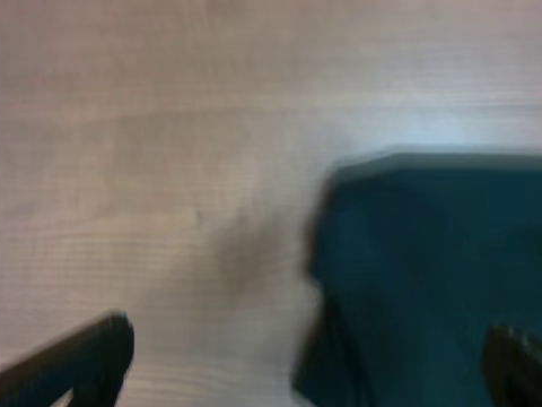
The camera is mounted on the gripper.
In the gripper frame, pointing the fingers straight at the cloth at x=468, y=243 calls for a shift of 12.1 centimeters right and 7.7 centimeters down.
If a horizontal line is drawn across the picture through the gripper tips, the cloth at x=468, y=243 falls above it.
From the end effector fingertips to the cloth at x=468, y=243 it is 22.0 centimeters.
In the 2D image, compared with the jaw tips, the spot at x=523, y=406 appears lower.
